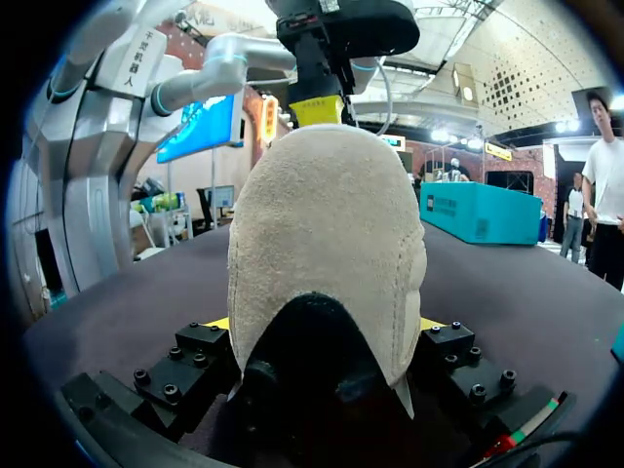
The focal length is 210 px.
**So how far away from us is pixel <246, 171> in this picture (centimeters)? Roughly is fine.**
465 centimeters

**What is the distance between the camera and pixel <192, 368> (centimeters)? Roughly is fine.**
5 centimeters

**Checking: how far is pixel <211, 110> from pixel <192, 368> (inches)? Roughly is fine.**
66 inches

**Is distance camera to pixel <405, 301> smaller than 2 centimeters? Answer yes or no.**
no

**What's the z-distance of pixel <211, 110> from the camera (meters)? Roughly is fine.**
1.13 meters

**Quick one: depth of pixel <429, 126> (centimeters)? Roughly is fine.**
524 centimeters

